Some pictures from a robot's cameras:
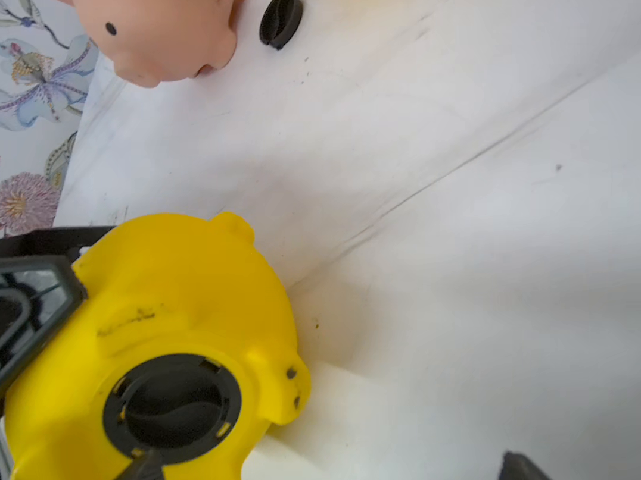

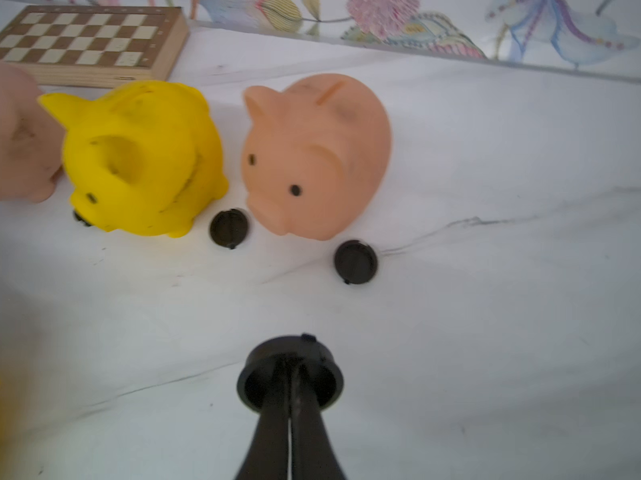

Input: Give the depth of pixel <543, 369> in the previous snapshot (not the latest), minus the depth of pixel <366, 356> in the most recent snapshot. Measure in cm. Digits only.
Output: -8.7
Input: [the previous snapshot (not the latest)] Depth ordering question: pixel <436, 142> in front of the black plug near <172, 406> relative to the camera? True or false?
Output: false
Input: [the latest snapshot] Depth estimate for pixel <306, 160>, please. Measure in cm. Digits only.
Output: 16.0
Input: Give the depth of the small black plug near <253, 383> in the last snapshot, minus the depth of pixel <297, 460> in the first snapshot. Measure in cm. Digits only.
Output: -8.3
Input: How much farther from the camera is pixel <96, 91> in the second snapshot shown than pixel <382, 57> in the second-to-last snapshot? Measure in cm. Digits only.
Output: 10.5
